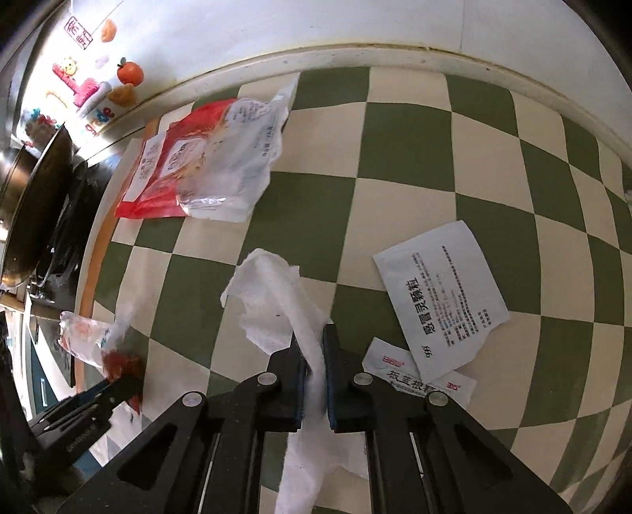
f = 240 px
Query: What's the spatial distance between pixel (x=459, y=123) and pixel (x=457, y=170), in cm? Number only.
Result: 5.4
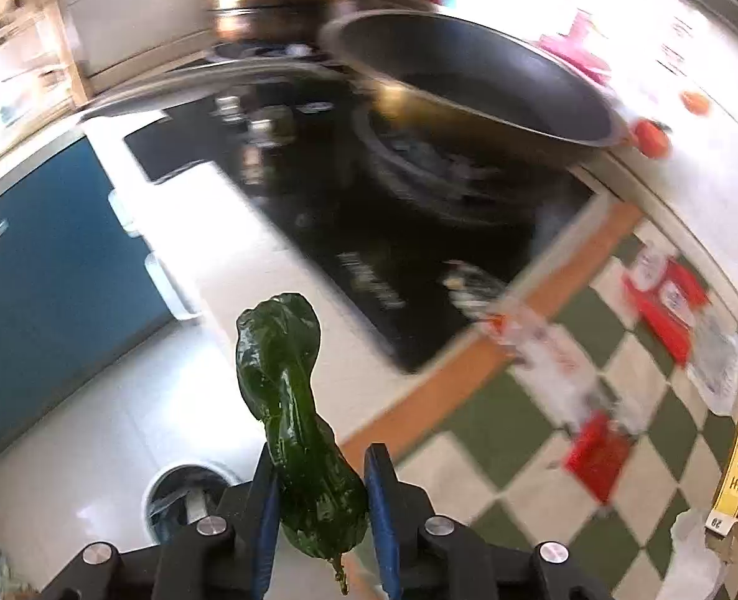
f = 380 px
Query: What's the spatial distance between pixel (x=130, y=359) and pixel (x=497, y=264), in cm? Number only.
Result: 115.9
